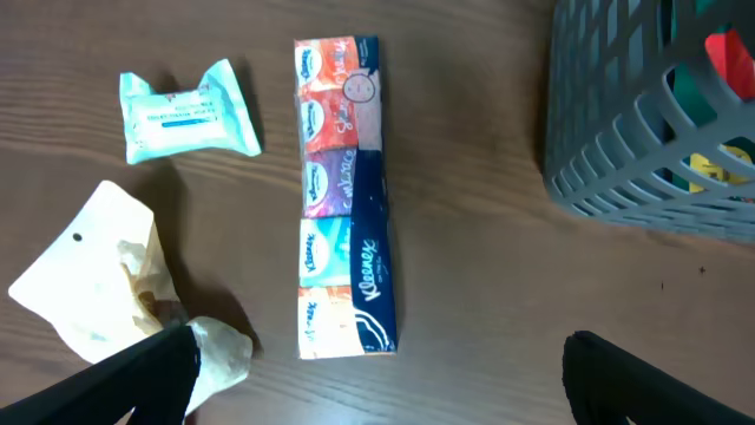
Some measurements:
1. Tell me whether the light blue wipes pack needs to go down or up in the image to reach the cream pouch.
(A) down
(B) up
A
2. In the frame, are the jaws right or left of the light blue wipes pack?
(A) right
(B) left
A
3. In this image, should the gripper shift left or right to widen the gap between itself and the cream pouch?
(A) right
(B) left
A
